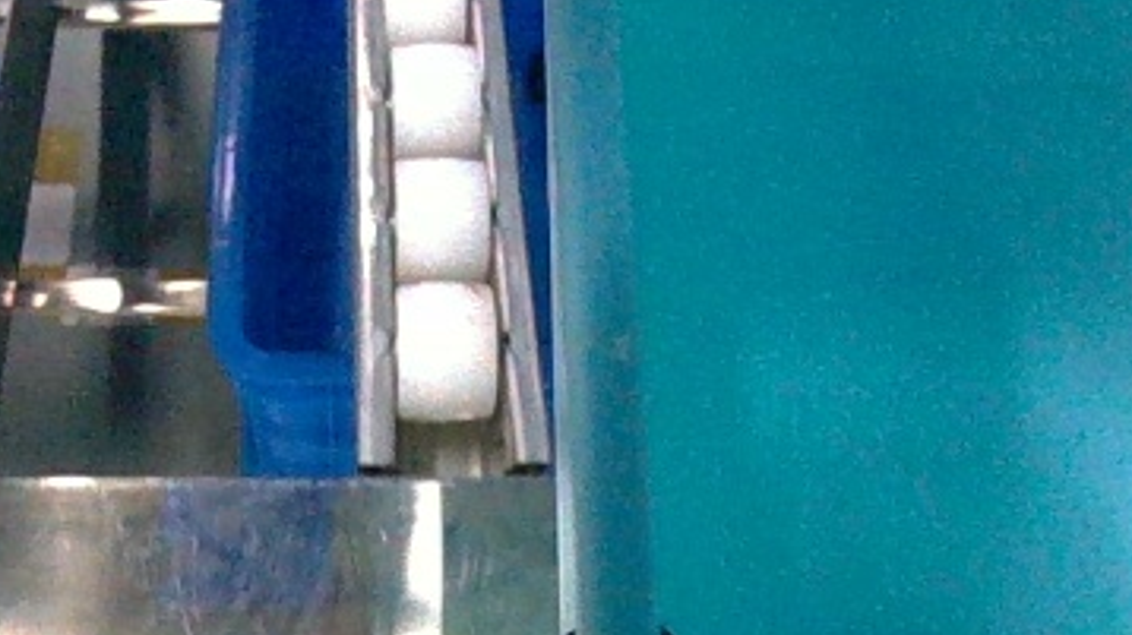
The rollers measures 22 mm across.
